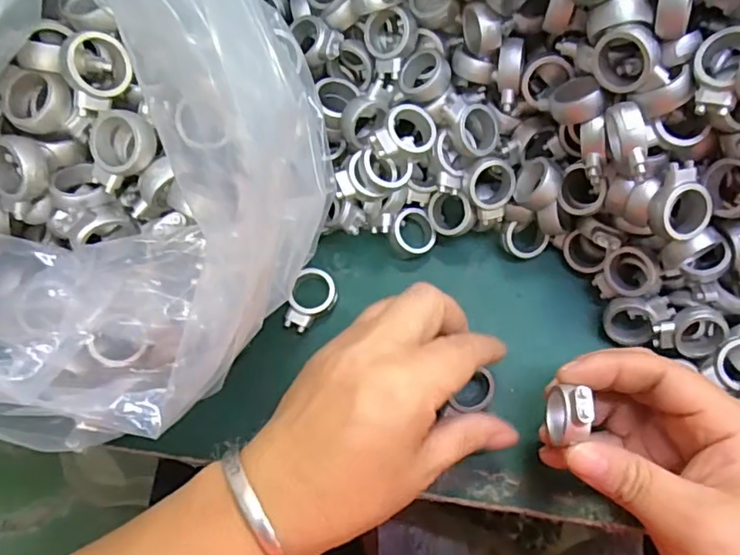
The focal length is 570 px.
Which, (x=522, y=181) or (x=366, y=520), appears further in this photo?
(x=522, y=181)

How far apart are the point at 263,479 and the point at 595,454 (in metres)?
0.131

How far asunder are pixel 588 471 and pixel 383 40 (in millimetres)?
226

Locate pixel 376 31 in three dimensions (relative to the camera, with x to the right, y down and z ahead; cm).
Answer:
(0.4, -12.5, 29.4)

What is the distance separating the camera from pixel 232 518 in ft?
0.712

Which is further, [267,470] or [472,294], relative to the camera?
[472,294]

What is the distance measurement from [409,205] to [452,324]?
0.268 feet

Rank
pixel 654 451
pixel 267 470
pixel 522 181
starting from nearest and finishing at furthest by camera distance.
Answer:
pixel 267 470 < pixel 654 451 < pixel 522 181

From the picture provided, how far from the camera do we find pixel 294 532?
21.5 centimetres

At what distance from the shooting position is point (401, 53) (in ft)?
0.926

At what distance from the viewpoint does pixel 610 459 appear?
22.5cm

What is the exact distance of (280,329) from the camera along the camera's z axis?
307mm

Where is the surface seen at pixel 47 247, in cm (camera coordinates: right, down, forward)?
(-14.6, -1.3, 27.0)

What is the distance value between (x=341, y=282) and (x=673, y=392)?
17.3 centimetres

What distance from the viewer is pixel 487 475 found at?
0.941 ft

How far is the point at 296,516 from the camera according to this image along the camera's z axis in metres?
0.215

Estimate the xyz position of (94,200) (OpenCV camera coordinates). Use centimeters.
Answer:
(-11.8, -3.3, 25.5)

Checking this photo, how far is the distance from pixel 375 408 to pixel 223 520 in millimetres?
70

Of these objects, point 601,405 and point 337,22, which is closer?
point 601,405

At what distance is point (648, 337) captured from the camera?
29.0 cm

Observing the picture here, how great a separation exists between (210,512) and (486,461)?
0.453 ft

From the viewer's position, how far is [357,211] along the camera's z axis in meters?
0.295

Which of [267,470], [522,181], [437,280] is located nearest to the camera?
[267,470]
